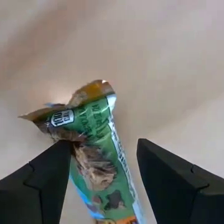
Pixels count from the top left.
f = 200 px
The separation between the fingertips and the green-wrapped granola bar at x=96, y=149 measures 9 millimetres.
